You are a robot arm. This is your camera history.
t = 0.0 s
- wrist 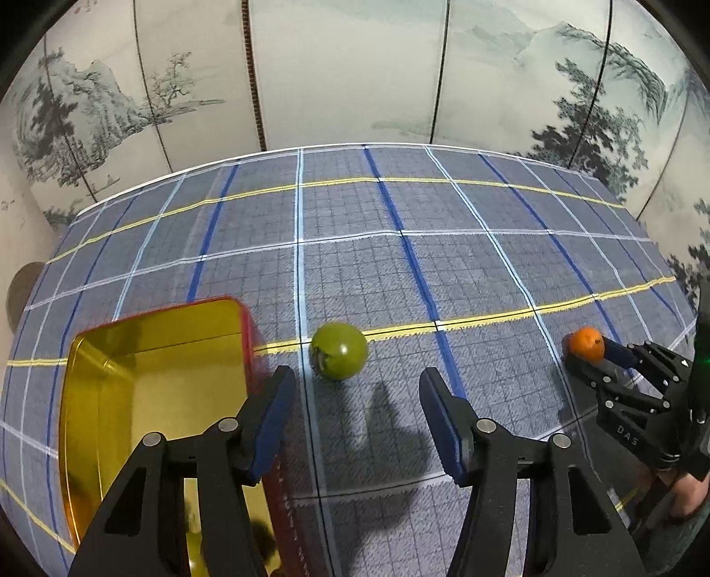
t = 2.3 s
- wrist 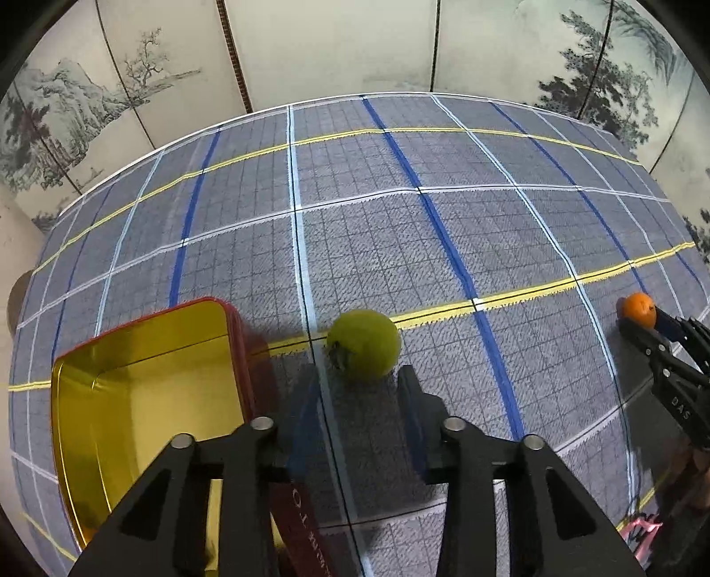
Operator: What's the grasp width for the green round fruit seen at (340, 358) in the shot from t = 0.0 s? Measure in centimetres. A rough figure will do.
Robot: 4 cm.
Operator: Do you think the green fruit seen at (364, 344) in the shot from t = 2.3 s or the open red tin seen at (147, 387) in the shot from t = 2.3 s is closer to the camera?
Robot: The green fruit.
